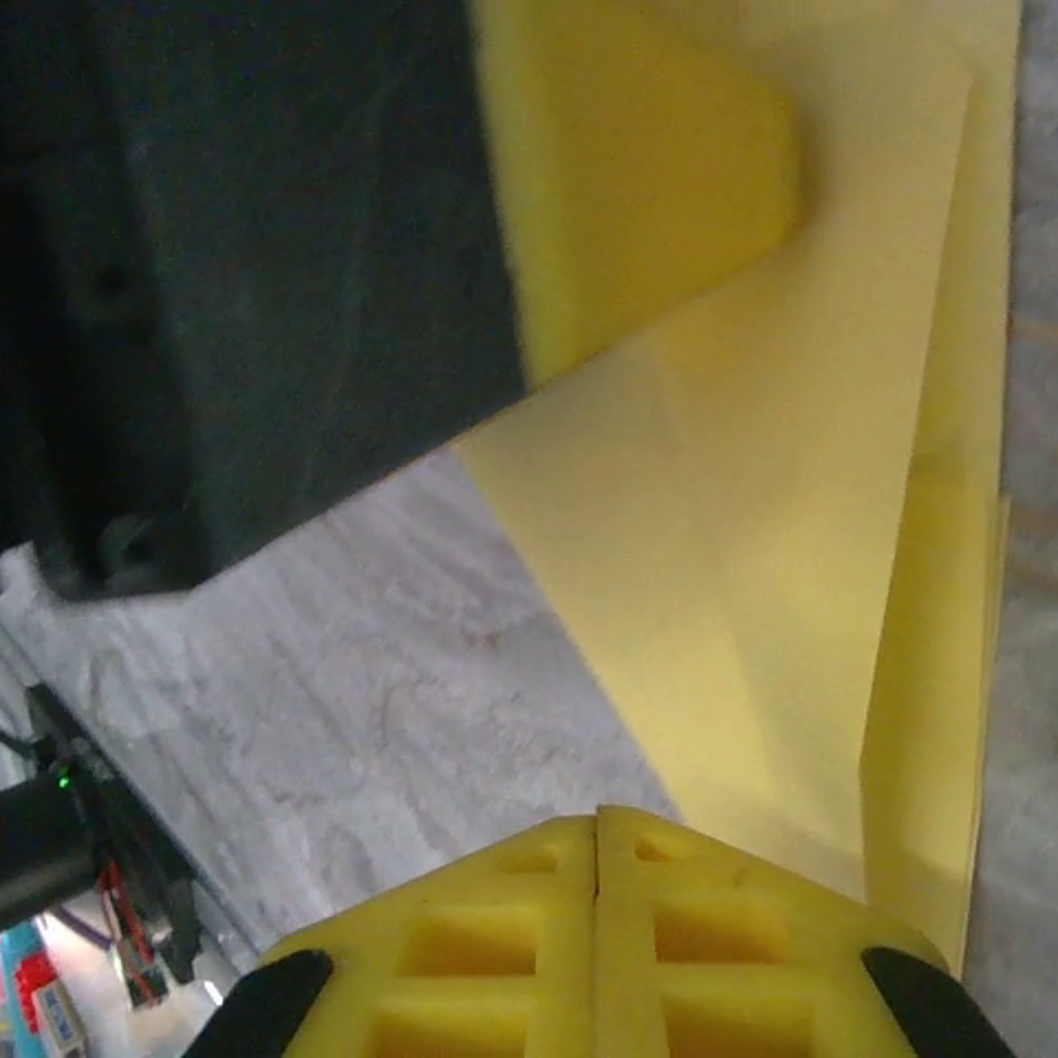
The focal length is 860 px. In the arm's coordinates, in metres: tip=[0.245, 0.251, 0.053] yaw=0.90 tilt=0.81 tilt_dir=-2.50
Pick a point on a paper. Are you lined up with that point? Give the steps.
Paper: at (699, 494)
Going straight down, the gripper lands at: (790, 733)
Error right in the image ≈ -0.016 m
Error up in the image ≈ 0.031 m
Image right, in the arm's axes = (cos(yaw), sin(yaw)) = (cos(0.90), sin(0.90)) = (0.622, 0.783)
Image up, in the arm's axes = (-sin(yaw), cos(yaw)) = (-0.783, 0.622)
Move = error right × image right + error up × image up = -0.016 × (0.622, 0.783) + 0.031 × (-0.783, 0.622) = (-0.034, 0.007) m
Goal = tip + move = (0.245, 0.251) + (-0.034, 0.007) = (0.211, 0.258) m
Distance to move = √((-0.034)² + 0.007²) = 0.035 m
Lined up (within 0.02 m)? 0.035 ≥ 0.02, so no
